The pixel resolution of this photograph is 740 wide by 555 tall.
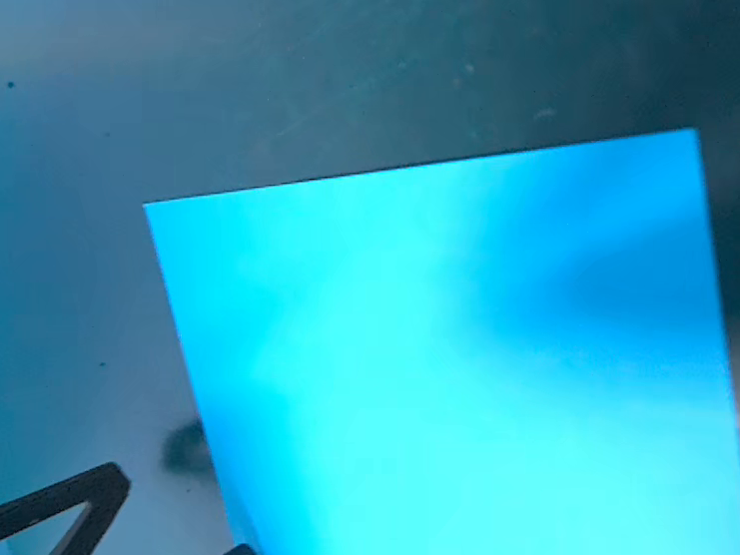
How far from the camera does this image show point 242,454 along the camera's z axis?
22.9 centimetres

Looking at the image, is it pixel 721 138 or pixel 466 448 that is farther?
pixel 466 448

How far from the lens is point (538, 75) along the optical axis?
94 millimetres

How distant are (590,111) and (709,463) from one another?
0.050 m

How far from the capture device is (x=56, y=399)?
0.415 metres

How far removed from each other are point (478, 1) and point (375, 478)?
10.8cm

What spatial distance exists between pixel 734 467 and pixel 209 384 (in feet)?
0.585

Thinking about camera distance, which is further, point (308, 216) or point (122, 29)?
point (122, 29)

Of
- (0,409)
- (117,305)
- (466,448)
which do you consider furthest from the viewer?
(0,409)

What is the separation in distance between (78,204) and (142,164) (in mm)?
74

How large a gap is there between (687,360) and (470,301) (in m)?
0.043

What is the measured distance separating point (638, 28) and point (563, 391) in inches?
2.20

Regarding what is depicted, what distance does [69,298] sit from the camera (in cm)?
33.8

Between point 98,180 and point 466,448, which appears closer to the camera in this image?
point 466,448

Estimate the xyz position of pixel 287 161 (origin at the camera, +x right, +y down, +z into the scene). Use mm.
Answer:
(-17, -25, 158)

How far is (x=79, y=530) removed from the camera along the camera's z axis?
11.78 inches

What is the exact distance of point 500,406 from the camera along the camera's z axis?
122 mm

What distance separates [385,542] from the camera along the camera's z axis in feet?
0.563

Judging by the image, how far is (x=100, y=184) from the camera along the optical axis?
0.262 meters

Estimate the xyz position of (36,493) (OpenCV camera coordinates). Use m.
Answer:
(-0.120, 0.075, 0.299)

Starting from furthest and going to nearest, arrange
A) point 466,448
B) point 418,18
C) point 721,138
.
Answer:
point 466,448
point 418,18
point 721,138

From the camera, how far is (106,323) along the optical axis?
0.998ft

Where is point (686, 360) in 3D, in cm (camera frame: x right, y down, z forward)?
(4.4, 1.1, 8.7)
